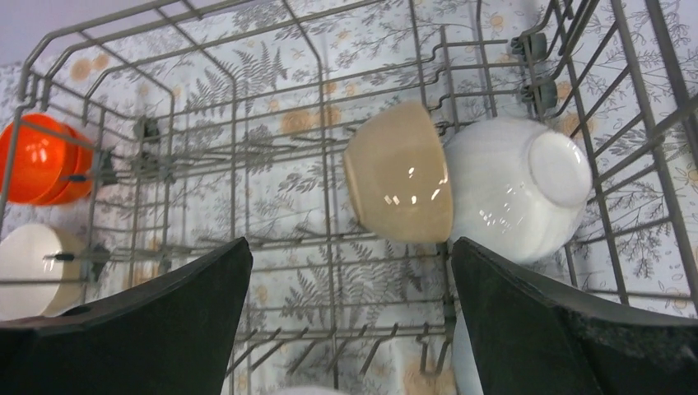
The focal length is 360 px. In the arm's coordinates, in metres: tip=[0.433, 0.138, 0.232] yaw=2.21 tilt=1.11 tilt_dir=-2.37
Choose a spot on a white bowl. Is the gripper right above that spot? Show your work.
White bowl: pixel (519, 172)
Going straight down, the gripper lands at: (412, 265)
Offset right in the picture ≈ 0.086 m
Offset up in the picture ≈ 0.052 m
Picture right, in the arm's axes = (cos(yaw), sin(yaw)) = (cos(2.21), sin(2.21)) = (-0.597, 0.803)
Picture up, in the arm's axes = (-sin(yaw), cos(yaw)) = (-0.803, -0.597)
Move = offset right * picture right + offset up * picture up = 0.086 * (-0.597, 0.803) + 0.052 * (-0.803, -0.597) = (-0.093, 0.038) m
Goal = tip + move = (0.433, 0.138) + (-0.093, 0.038) = (0.340, 0.176) m
Length of the move = sqrt((-0.093)^2 + 0.038^2) = 0.100 m
Lined up (within 0.02 m)? 0.100 >= 0.02, so no
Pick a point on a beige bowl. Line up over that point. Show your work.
Beige bowl: pixel (396, 173)
Going straight down, the gripper lands at: (412, 265)
Offset right in the picture ≈ 0.008 m, after correcting for the viewing angle (in raw pixels, the point is left of the landing spot)
Offset up in the picture ≈ 0.055 m
Picture right, in the arm's axes = (cos(yaw), sin(yaw)) = (cos(2.21), sin(2.21)) = (-0.597, 0.803)
Picture up, in the arm's axes = (-sin(yaw), cos(yaw)) = (-0.803, -0.597)
Move = offset right * picture right + offset up * picture up = 0.008 * (-0.597, 0.803) + 0.055 * (-0.803, -0.597) = (-0.049, -0.026) m
Goal = tip + move = (0.433, 0.138) + (-0.049, -0.026) = (0.384, 0.112) m
Length of the move = sqrt((-0.049)^2 + (-0.026)^2) = 0.055 m
Lined up before moving (within 0.02 m)? 0.055 >= 0.02, so no
